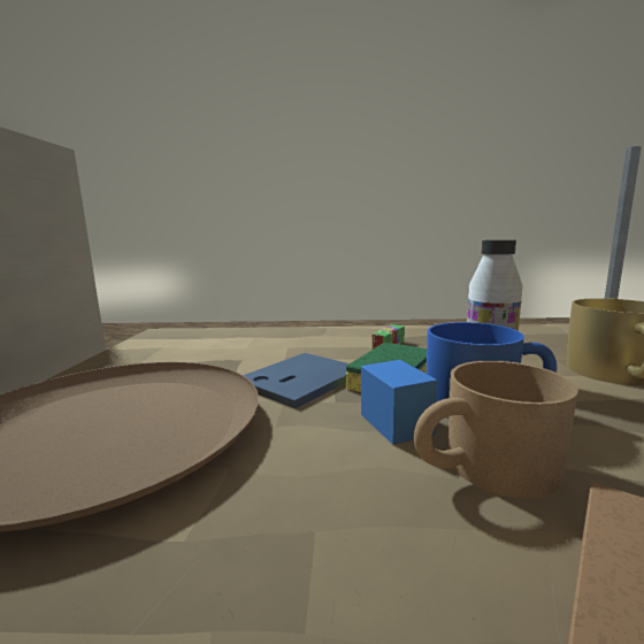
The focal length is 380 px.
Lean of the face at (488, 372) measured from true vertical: 0°
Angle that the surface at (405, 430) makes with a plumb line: 0°
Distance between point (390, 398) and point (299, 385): 119 mm
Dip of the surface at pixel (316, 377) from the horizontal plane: 0°
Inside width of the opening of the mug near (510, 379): 67 mm
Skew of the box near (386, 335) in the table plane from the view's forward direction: 35°
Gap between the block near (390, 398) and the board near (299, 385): 53 mm
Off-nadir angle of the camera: 77°
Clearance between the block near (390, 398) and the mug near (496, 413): 16 mm
